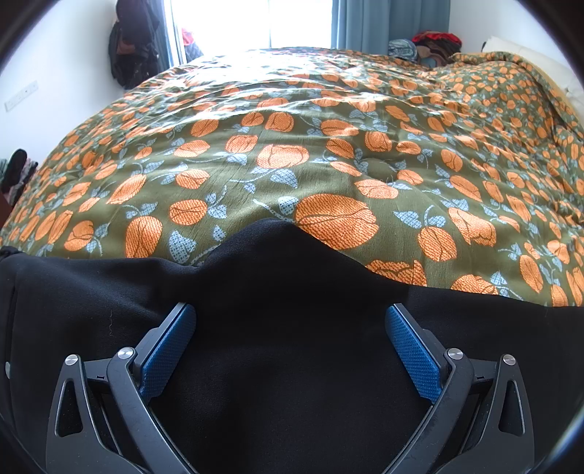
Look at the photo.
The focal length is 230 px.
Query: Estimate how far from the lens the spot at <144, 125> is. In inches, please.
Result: Depth: 11.2 inches.
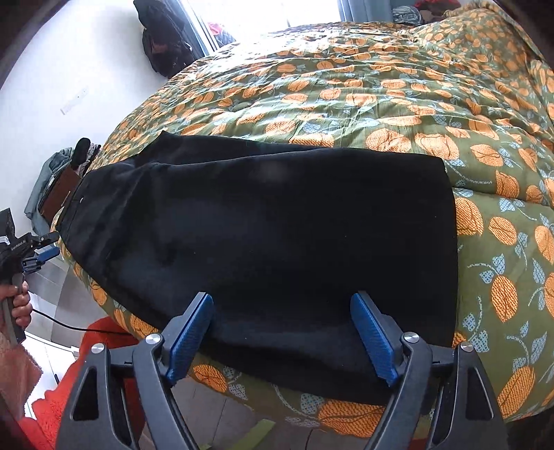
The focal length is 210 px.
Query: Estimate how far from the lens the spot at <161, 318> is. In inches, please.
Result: Depth: 5.2 inches.
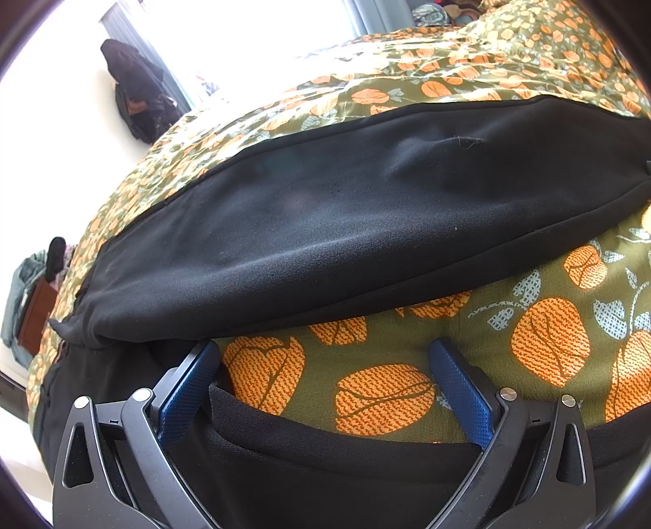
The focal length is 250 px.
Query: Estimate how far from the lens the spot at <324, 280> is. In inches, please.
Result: Depth: 3.7 inches.
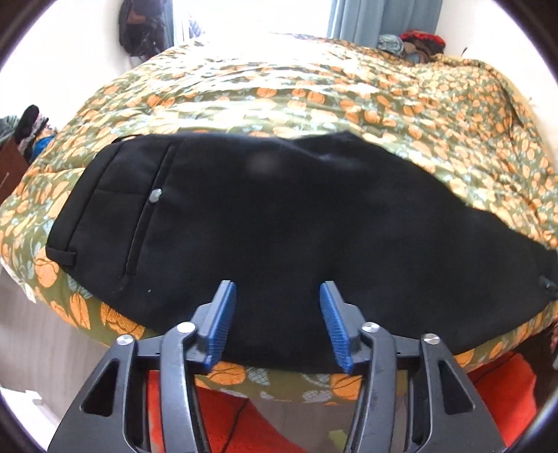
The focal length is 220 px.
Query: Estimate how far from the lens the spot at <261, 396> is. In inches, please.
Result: Depth: 4.9 inches.
